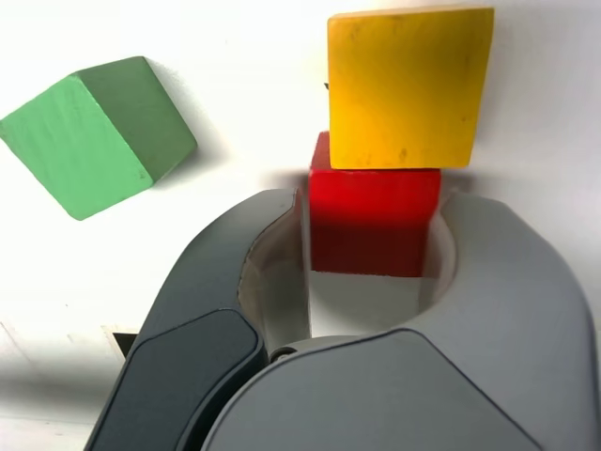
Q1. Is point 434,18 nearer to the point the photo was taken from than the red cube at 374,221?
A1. Yes

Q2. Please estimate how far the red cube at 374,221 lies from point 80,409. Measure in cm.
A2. About 29.8 cm apart.

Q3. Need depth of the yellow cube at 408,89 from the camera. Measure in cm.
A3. Depth: 9.6 cm.

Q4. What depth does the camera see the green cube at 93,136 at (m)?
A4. Its depth is about 0.114 m.

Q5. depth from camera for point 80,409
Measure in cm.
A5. It's about 28.5 cm away.

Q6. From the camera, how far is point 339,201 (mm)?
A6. About 113 mm from the camera.

